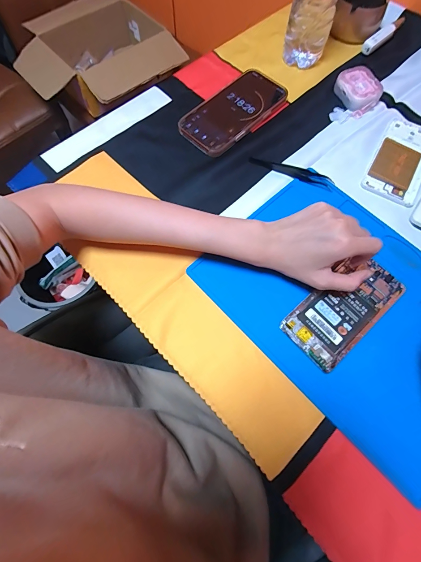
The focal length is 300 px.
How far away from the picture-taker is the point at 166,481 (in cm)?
34.3

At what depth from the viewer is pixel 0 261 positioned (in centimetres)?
23.7

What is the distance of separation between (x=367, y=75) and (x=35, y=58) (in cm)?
84.3

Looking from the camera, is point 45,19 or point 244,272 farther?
point 45,19

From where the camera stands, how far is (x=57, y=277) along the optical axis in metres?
0.933

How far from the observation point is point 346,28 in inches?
19.66

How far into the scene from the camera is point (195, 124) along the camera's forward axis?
428 millimetres

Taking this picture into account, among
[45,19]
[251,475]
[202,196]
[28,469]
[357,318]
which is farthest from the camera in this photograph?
[45,19]

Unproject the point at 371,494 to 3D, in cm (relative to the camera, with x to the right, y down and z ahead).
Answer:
(15.0, 19.9, 27.9)

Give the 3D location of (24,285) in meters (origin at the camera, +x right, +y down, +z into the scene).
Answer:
(-0.542, 0.014, 0.869)

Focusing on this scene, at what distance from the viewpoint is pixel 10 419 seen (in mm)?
211

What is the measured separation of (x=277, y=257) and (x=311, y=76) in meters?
0.359

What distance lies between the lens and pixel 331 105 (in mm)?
453

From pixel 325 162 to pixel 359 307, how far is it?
0.212m

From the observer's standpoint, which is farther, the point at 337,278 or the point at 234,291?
the point at 234,291

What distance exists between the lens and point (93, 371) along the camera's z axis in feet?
1.109

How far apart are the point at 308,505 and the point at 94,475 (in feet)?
0.643

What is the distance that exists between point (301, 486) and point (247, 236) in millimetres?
245

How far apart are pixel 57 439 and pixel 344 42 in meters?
0.688

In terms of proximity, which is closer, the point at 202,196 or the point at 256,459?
the point at 256,459

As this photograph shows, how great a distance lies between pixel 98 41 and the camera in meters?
0.913

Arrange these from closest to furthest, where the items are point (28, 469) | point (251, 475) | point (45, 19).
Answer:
point (28, 469)
point (251, 475)
point (45, 19)

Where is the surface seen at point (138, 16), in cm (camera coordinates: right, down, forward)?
(-21.8, -80.3, 90.4)
